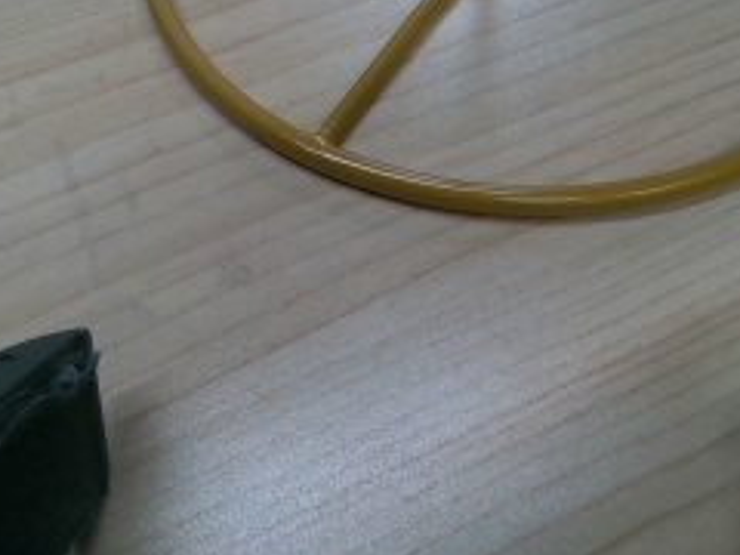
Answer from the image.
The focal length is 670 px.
Query: Determine whether point column 433, row 494 is positioned at a distance of less than 1.8 inches from the camera. Answer in JSON.
Result: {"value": false}
Query: Depth of point column 676, row 217 from the viewer (inches)? A rough figure will do. Answer in JSON.
Result: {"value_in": 5}
Query: Give an estimate of the distance between point column 676, row 217 and point column 331, row 427. Report lengths in inches. A rough figure will do. Answer in JSON.
Result: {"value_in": 3}
